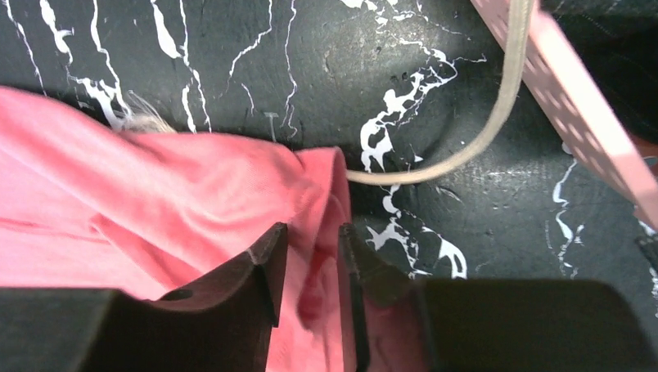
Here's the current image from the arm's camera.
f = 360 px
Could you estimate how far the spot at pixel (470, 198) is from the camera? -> about 17.7 cm
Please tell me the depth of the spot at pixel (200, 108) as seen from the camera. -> about 19.6 cm
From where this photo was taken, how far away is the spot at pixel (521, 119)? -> about 16.1 cm
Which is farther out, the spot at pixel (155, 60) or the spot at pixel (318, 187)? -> the spot at pixel (155, 60)
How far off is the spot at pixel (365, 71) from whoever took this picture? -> about 17.0 cm
